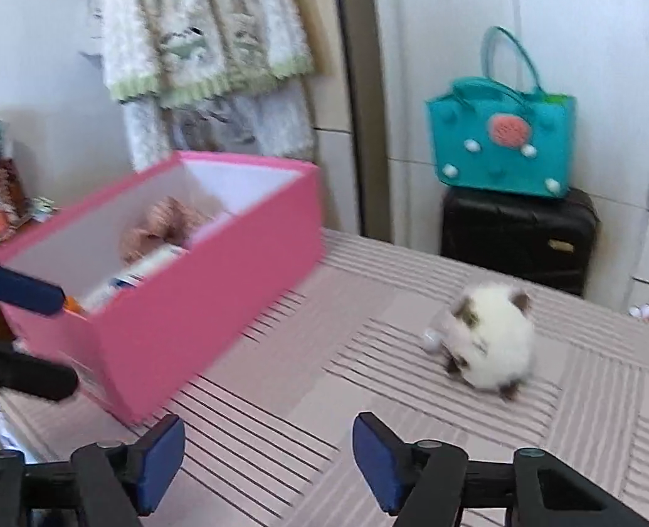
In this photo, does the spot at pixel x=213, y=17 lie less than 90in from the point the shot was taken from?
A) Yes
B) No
A
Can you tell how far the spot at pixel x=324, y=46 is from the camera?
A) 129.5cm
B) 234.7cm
A
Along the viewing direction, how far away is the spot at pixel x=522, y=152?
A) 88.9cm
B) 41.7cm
A
